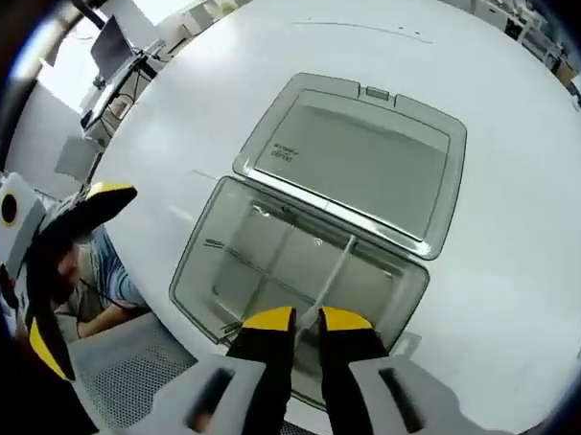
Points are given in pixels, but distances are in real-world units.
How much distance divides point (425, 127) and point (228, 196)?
0.561ft

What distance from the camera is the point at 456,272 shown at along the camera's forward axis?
122 mm

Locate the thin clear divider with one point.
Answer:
(334, 267)

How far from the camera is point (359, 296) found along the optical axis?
0.14m

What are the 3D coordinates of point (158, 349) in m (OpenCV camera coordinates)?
(-0.165, 0.161, 0.169)

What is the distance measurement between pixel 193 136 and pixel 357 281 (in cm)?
27.3

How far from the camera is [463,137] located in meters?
0.10

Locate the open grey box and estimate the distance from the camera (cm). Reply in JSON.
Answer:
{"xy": [265, 244], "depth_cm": 17.5}

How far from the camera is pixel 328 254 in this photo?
0.518 feet

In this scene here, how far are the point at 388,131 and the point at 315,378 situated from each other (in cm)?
21.7

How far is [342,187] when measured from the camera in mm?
136

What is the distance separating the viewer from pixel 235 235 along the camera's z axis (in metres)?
0.18

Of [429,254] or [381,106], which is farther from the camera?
[381,106]

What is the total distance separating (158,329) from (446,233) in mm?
312

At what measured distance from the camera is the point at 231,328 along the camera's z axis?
15.0cm

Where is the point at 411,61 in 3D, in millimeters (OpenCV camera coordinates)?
(169, -224, 183)

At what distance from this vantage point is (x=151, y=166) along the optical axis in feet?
0.88

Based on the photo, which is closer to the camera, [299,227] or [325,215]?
[325,215]

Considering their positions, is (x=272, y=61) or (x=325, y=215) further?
(x=272, y=61)
